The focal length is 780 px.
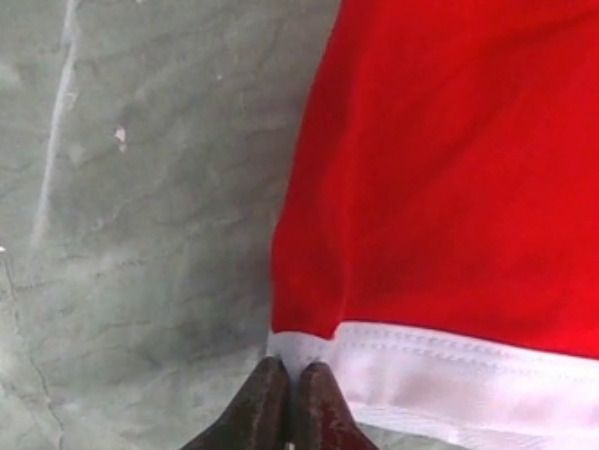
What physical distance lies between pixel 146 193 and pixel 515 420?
0.333 ft

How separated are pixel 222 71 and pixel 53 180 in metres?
0.035

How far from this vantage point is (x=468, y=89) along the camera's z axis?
0.148 m

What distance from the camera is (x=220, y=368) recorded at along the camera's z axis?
16.2 centimetres

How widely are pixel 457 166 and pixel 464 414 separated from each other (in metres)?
0.060

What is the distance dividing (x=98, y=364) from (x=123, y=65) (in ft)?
0.192

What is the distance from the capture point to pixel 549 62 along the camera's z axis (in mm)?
150

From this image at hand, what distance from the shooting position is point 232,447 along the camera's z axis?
9.6 centimetres

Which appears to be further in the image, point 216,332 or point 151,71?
point 216,332

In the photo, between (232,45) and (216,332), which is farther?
(216,332)

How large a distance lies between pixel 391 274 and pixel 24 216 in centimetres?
7.2

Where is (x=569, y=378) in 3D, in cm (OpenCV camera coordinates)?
(6.5, 3.7, 18.2)

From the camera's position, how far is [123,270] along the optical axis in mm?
148

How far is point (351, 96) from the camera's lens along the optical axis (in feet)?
0.466

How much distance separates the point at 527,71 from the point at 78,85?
0.082m

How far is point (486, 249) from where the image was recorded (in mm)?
162

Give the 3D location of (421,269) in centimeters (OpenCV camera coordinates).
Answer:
(2.6, 0.9, 16.1)

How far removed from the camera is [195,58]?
13.7cm

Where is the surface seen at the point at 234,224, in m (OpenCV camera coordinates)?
(-0.012, 0.000, 0.150)

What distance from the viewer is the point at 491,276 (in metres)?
0.165

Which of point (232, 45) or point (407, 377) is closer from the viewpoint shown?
point (232, 45)
